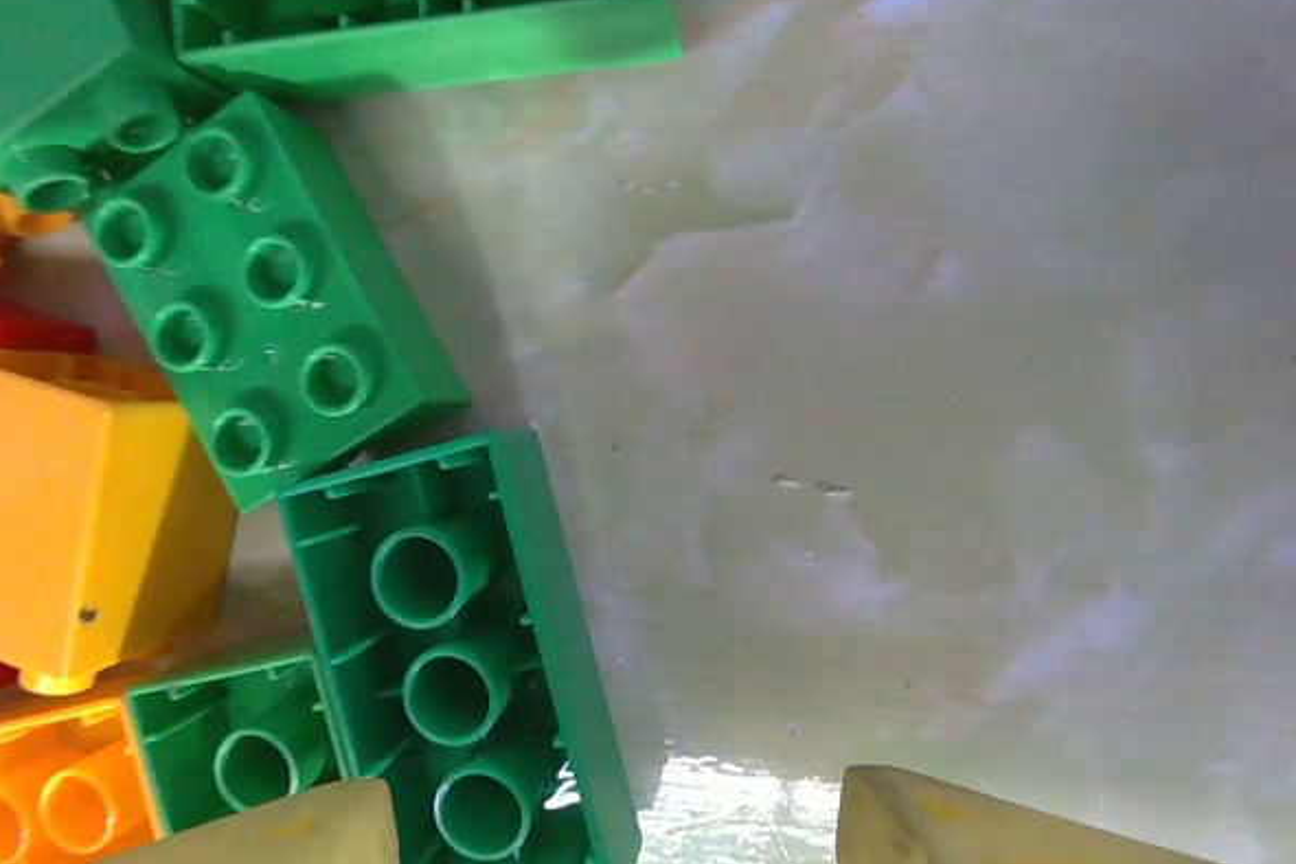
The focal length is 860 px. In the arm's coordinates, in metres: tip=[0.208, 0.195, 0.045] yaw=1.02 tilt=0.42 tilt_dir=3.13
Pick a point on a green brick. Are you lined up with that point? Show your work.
Green brick: pixel (347, 23)
Going straight down, the gripper lands at: (668, 704)
Error right in the picture ≈ -0.034 m
Error up in the picture ≈ 0.093 m
Picture right, in the arm's axes = (cos(yaw), sin(yaw)) = (cos(1.02), sin(1.02)) = (0.523, 0.852)
Picture up, in the arm's axes = (-sin(yaw), cos(yaw)) = (-0.852, 0.523)
Move = error right × picture right + error up × picture up = -0.034 × (0.523, 0.852) + 0.093 × (-0.852, 0.523) = (-0.097, 0.020) m
Target = tip + move = (0.208, 0.195) + (-0.097, 0.020) = (0.111, 0.215) m
Distance to move = √((-0.097)² + 0.020²) = 0.099 m
Lined up (within 0.02 m)? 0.099 ≥ 0.02, so no
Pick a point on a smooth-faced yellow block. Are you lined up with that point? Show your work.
Smooth-faced yellow block: pixel (64, 516)
Going straight down, the gripper lands at: (668, 704)
Error right in the picture ≈ -0.072 m
Error up in the picture ≈ 0.032 m
Picture right, in the arm's axes = (cos(yaw), sin(yaw)) = (cos(1.02), sin(1.02)) = (0.523, 0.852)
Picture up, in the arm's axes = (-sin(yaw), cos(yaw)) = (-0.852, 0.523)
Move = error right × picture right + error up × picture up = -0.072 × (0.523, 0.852) + 0.032 × (-0.852, 0.523) = (-0.065, -0.045) m
Target = tip + move = (0.208, 0.195) + (-0.065, -0.045) = (0.143, 0.150) m
Distance to move = √((-0.065)² + (-0.045)²) = 0.079 m
Lined up (within 0.02 m)? 0.079 ≥ 0.02, so no
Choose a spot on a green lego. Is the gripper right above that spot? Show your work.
Green lego: pixel (299, 351)
Going straight down, the gripper lands at: (668, 704)
Error right in the picture ≈ -0.044 m
Error up in the picture ≈ 0.053 m
Picture right, in the arm's axes = (cos(yaw), sin(yaw)) = (cos(1.02), sin(1.02)) = (0.523, 0.852)
Picture up, in the arm's axes = (-sin(yaw), cos(yaw)) = (-0.852, 0.523)
Move = error right × picture right + error up × picture up = -0.044 × (0.523, 0.852) + 0.053 × (-0.852, 0.523) = (-0.068, -0.010) m
Target = tip + move = (0.208, 0.195) + (-0.068, -0.010) = (0.140, 0.185) m
Distance to move = √((-0.068)² + (-0.010)²) = 0.069 m
Lined up (within 0.02 m)? 0.069 ≥ 0.02, so no
